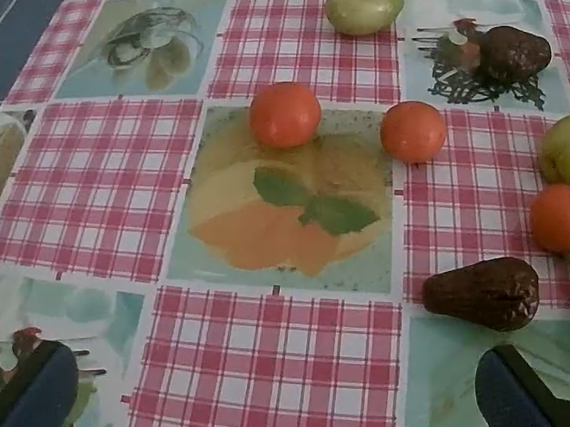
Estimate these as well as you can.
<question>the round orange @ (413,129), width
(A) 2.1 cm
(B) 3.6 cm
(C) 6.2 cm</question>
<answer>(B)</answer>
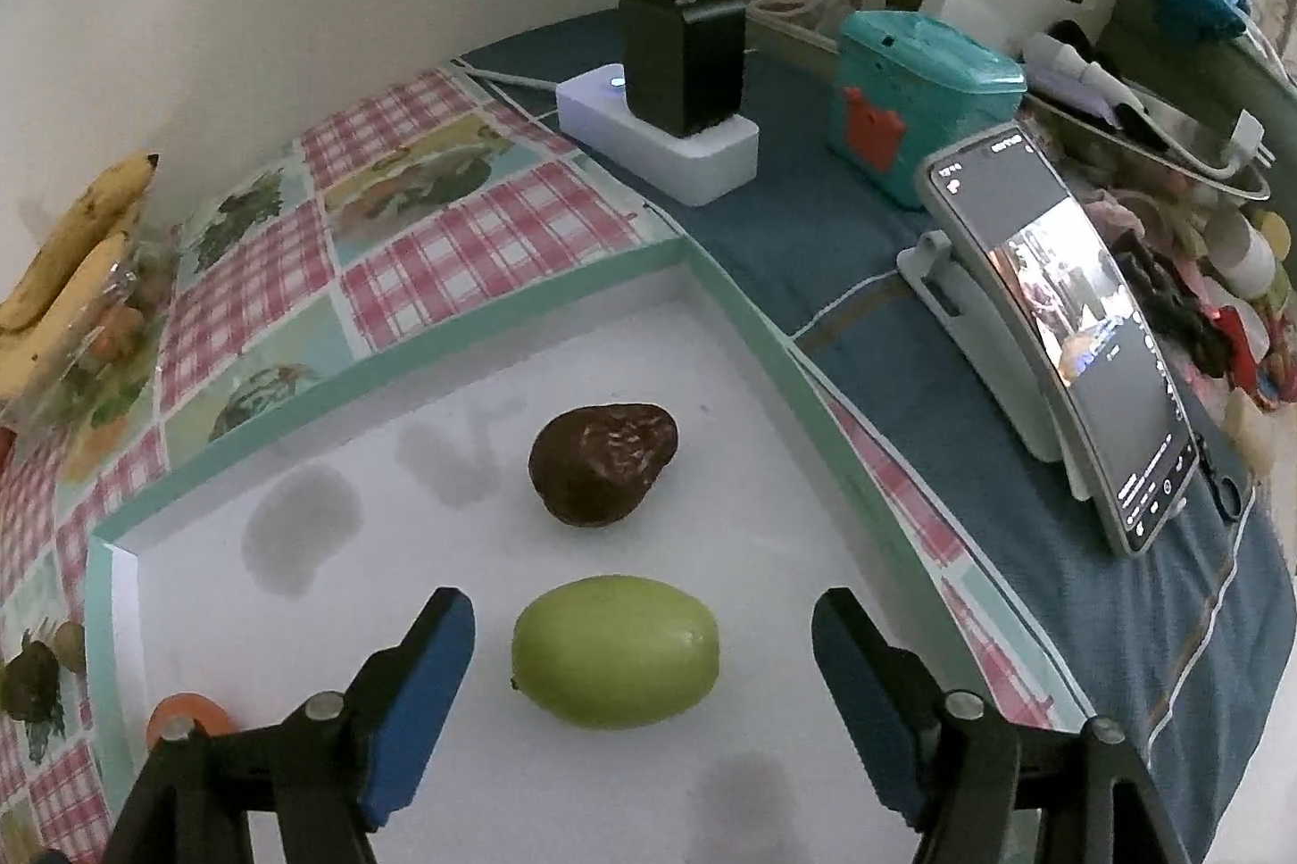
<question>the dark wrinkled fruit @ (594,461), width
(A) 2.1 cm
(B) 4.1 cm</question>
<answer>(B)</answer>
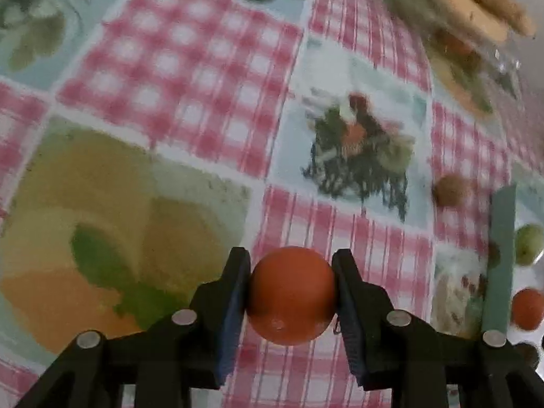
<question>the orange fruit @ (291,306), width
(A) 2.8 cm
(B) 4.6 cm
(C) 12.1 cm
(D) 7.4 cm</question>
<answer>(A)</answer>
